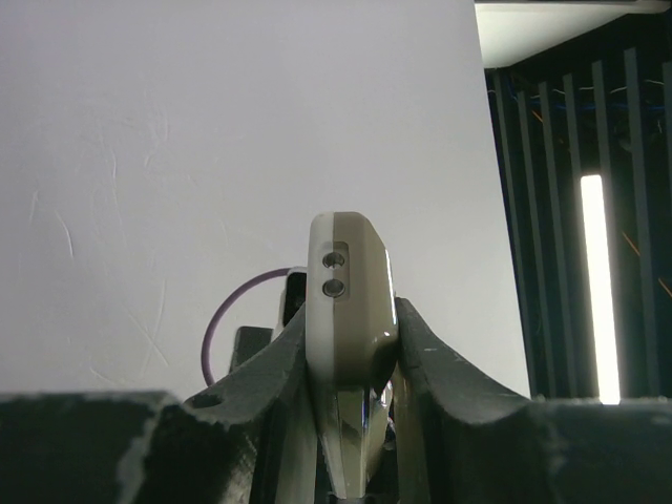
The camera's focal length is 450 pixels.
camera depth of the spot at pixel (669,23): 1.61 metres
Distance (the spot at pixel (205,320), the spot at pixel (551,116)): 2.14 metres
depth reading for the spot at pixel (486,444): 0.04 metres
sensor-to-spot at pixel (551,116) distance: 2.23 metres
